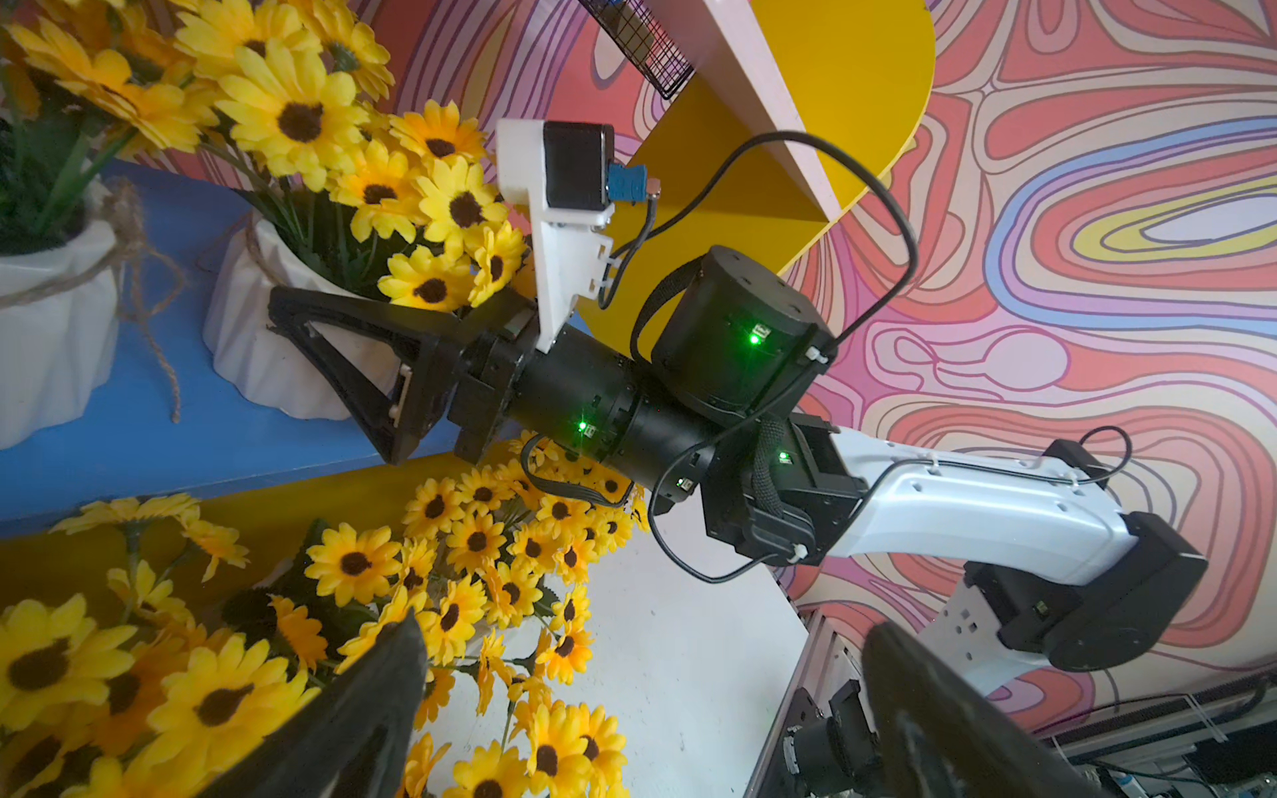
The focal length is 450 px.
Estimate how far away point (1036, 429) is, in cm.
63.9
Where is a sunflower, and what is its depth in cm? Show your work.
Position in the image: (352, 558)
Edge pixels: (349, 603), (355, 531)
Apparent size = √((355 - 349)² + (603 - 531)²) = 72 px
True size ≈ 3.2 cm
Depth = focal length · true size / apparent size = 450 · 3.2 / 72 = 20.0 cm
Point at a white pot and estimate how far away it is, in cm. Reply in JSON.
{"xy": [259, 358], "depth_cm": 20.7}
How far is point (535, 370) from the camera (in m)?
0.21
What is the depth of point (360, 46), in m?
0.19
